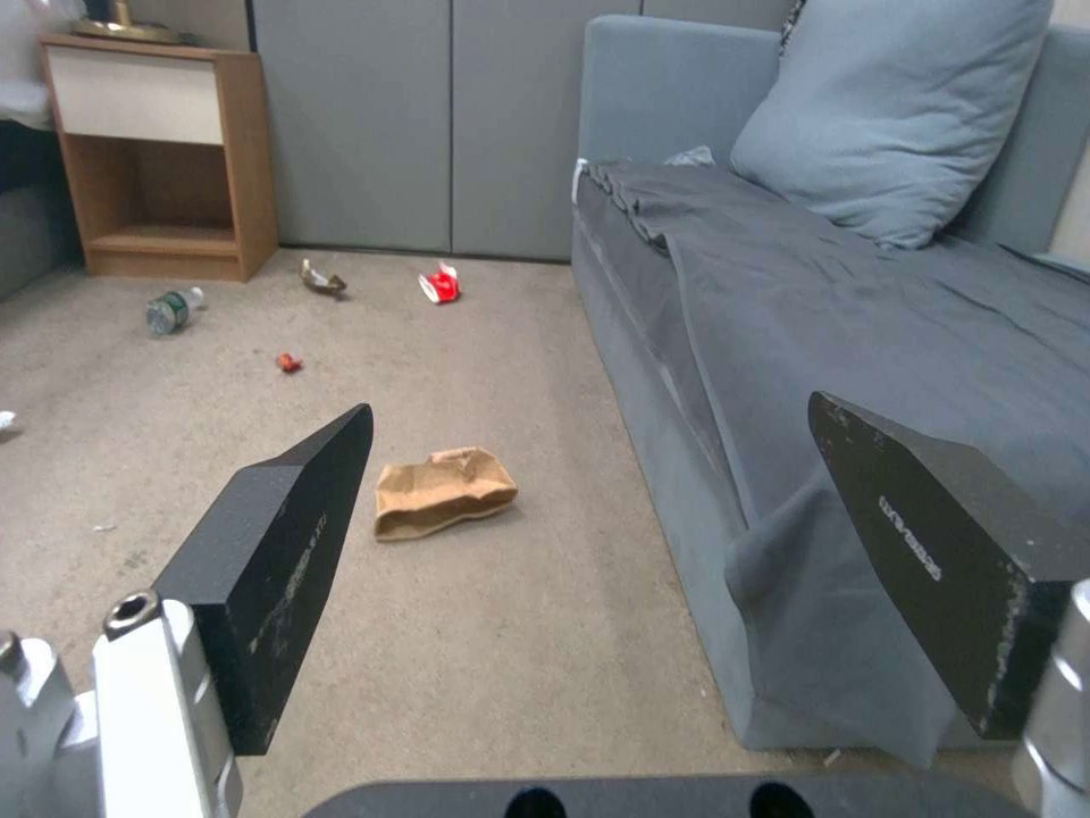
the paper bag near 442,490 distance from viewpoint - 84.2 centimetres
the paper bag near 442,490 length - 20.3 centimetres
